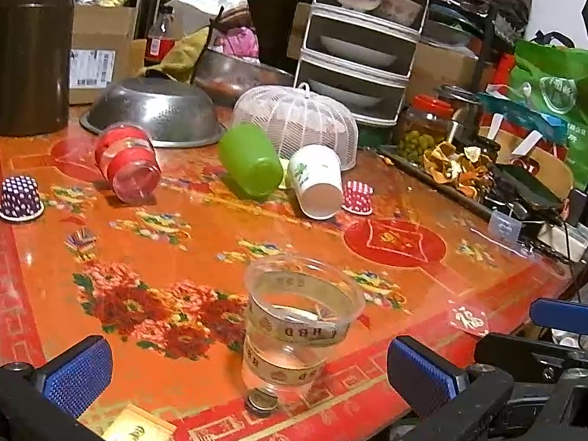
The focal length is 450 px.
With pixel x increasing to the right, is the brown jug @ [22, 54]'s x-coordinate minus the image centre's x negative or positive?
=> Negative
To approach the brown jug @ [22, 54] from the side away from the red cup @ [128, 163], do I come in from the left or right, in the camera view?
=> Left
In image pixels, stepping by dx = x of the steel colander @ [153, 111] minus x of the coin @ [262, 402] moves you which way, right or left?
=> Left
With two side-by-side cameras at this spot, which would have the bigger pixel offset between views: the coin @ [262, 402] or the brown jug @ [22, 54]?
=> The coin
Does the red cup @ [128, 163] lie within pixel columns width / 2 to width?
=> No
